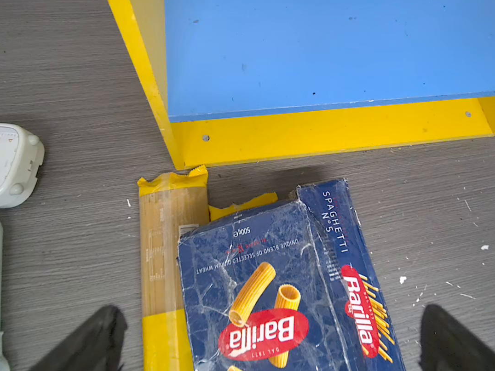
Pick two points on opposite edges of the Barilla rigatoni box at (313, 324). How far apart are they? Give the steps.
Real size ~ 20.0 cm
Endpoints: (193, 358), (382, 306)
Size in pixels = sqrt((382 - 193)**2 + (358 - 306)**2) = 196 px
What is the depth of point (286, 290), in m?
0.28
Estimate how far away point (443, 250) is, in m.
0.43
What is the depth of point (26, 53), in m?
0.46
